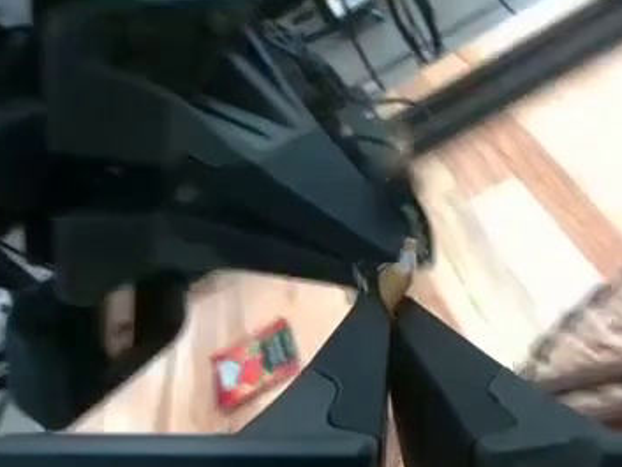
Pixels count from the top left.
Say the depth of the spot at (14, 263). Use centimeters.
Looks like 60.2 centimeters.
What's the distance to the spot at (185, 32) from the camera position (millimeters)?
125 millimeters.
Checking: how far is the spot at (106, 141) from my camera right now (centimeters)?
Roughly 11.8 centimeters.
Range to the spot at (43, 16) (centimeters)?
11.9 centimeters.
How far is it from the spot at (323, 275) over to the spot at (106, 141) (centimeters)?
Roughly 5.3 centimeters in a straight line.
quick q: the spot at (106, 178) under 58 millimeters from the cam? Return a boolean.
False
